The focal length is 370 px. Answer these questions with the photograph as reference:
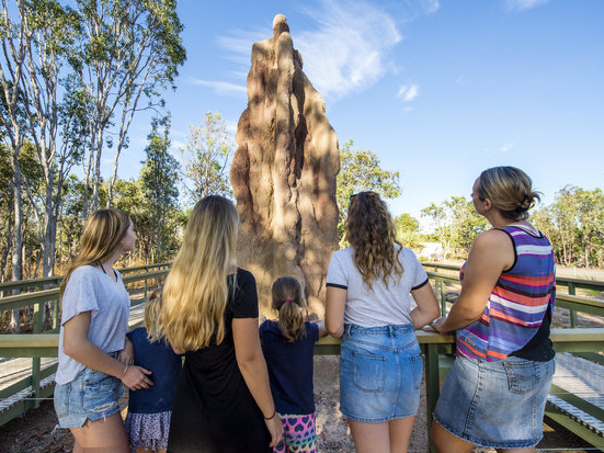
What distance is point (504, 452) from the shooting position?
4.83ft

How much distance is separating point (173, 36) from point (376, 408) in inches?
569

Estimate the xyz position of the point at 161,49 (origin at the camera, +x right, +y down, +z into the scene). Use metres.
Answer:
(-4.98, -6.24, 13.10)

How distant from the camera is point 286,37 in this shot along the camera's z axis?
6.61 meters

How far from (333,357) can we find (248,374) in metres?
3.88

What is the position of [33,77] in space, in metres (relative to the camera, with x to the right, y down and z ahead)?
(-7.48, -4.15, 10.16)

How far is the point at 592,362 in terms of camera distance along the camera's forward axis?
149 inches

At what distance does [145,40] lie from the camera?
498 inches

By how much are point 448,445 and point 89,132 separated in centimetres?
1489

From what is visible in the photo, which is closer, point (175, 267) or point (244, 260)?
point (175, 267)

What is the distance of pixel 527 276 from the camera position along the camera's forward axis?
4.65 feet

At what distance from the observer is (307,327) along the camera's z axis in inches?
74.0

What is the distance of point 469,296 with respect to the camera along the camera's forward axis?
1444mm

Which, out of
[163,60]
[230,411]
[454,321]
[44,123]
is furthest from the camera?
[163,60]

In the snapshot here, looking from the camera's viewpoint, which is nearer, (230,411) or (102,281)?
(230,411)

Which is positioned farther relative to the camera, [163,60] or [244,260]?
[163,60]

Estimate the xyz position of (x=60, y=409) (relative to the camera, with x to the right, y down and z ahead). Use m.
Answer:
(-0.96, 0.73, 1.44)

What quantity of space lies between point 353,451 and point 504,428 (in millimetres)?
2111

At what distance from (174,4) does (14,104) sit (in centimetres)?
623

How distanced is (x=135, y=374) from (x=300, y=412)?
81 centimetres

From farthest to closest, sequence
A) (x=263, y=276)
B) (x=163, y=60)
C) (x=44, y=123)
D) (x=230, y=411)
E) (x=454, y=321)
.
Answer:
(x=163, y=60)
(x=44, y=123)
(x=263, y=276)
(x=454, y=321)
(x=230, y=411)

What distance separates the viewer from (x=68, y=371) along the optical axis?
1.44 meters

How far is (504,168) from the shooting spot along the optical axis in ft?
5.13
